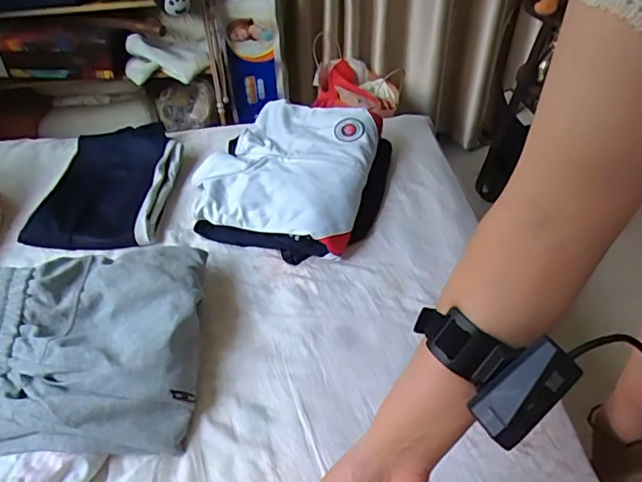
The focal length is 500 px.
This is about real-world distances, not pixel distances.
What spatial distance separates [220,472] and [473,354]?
38.6 cm

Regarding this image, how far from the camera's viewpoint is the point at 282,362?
68.3 cm

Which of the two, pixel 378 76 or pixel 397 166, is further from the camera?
pixel 378 76

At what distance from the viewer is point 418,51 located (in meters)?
1.448

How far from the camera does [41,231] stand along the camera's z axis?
0.852m

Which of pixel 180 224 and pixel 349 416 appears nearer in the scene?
pixel 349 416

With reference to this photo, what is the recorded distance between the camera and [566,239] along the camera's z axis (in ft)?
1.063

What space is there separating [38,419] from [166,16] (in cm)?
101.0

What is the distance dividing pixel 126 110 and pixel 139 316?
1068 millimetres

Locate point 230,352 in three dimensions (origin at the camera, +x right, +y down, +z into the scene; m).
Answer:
(-0.125, 0.154, 0.693)

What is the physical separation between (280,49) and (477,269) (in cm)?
114.5

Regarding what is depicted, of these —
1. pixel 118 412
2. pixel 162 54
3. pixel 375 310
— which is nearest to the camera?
pixel 118 412

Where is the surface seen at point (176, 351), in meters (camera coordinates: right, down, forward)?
(-0.180, 0.138, 0.626)

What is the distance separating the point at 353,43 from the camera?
1.433 meters

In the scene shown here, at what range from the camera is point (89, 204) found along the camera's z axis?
90.6 centimetres

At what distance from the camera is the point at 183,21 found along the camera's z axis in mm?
1279

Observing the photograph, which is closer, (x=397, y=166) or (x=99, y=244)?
(x=99, y=244)

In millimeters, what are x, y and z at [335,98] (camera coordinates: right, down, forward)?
(41, -387, 1369)

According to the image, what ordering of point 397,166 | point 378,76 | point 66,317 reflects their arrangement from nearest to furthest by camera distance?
point 66,317 < point 397,166 < point 378,76

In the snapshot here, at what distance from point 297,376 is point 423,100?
1.161 meters

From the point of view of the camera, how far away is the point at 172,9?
44.56 inches

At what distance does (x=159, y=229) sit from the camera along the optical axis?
85.6 centimetres

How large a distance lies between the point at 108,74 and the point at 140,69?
0.305ft
